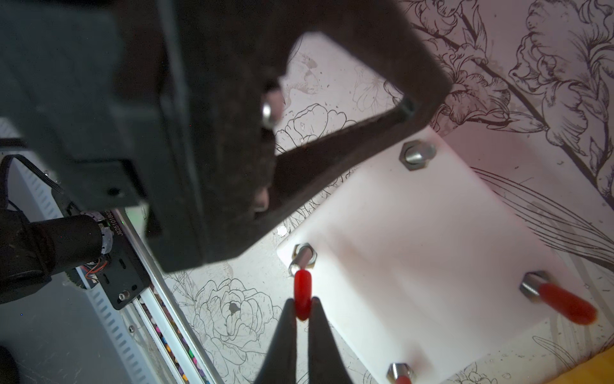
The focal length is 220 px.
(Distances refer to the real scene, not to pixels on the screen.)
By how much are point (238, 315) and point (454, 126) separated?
30.5cm

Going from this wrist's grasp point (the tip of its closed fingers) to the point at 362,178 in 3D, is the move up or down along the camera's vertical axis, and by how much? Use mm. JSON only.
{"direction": "up", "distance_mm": 55}

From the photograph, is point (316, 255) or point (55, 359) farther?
point (55, 359)

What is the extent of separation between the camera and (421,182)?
10.9 cm

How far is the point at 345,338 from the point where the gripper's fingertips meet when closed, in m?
0.049

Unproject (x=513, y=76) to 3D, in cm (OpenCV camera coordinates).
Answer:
(18.4, -9.0, 18.7)

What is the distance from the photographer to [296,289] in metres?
0.093

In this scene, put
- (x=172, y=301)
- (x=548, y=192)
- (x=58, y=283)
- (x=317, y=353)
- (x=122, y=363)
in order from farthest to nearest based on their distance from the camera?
(x=58, y=283) > (x=122, y=363) > (x=172, y=301) > (x=548, y=192) > (x=317, y=353)

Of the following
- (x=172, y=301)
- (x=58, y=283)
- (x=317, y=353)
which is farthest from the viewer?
(x=58, y=283)

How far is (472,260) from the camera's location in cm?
10.6

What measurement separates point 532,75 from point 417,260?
198 millimetres

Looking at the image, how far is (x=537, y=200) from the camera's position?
188mm

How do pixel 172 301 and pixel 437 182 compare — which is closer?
pixel 437 182

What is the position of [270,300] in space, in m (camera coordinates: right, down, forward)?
(-0.037, 0.124, 0.257)

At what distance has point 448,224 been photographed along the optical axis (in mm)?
107

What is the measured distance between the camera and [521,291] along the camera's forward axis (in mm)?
101

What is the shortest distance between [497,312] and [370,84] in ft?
0.623

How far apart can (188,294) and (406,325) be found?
274 mm

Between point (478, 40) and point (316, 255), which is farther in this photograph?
point (478, 40)

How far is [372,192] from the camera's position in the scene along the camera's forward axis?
0.379ft

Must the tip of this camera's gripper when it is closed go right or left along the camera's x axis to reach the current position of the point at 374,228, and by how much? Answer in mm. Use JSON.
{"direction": "right", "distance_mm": 39}

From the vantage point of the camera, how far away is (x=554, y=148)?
183mm

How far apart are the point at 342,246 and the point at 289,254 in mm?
32

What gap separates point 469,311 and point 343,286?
0.202ft

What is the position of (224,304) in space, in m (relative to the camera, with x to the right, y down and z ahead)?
(-0.096, 0.136, 0.273)

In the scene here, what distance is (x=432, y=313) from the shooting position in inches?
4.40

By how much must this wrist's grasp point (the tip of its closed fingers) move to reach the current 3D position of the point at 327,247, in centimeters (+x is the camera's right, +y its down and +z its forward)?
(1.4, -1.9, 2.9)
